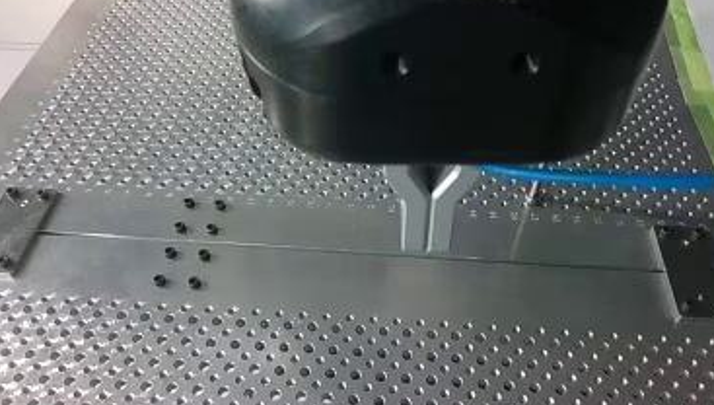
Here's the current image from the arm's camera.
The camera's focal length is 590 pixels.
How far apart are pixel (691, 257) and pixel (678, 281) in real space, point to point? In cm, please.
It's about 3.3 centimeters.
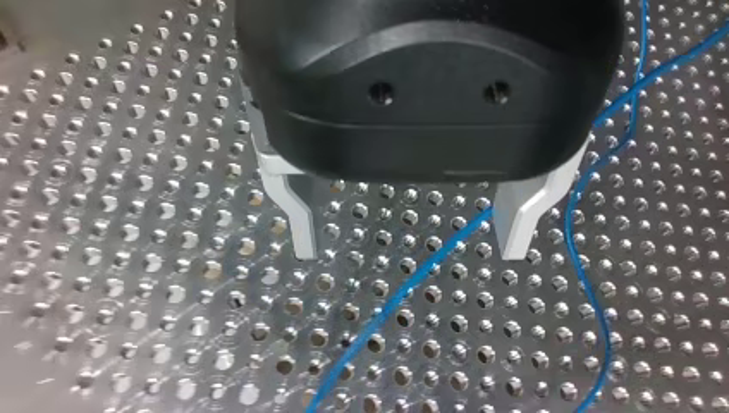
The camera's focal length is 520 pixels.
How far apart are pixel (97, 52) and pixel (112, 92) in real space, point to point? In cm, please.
It's about 2.9 centimeters.
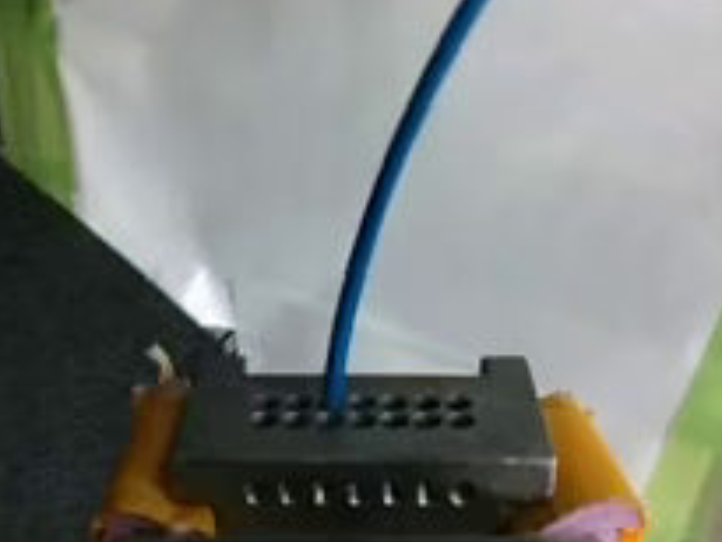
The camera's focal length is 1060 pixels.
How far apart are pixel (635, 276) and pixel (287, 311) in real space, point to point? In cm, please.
It's about 22.2 centimeters.
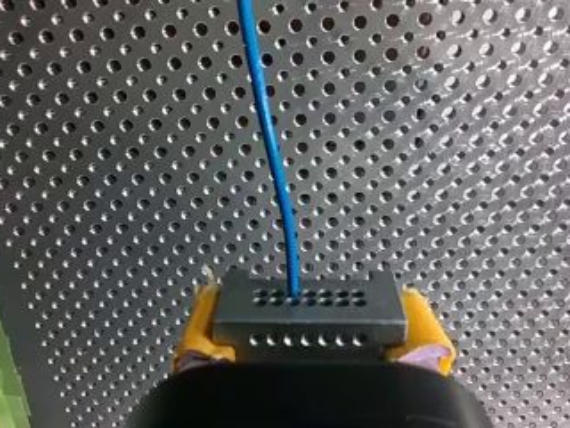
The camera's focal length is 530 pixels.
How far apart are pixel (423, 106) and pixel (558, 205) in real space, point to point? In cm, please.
It's about 12.9 centimeters.
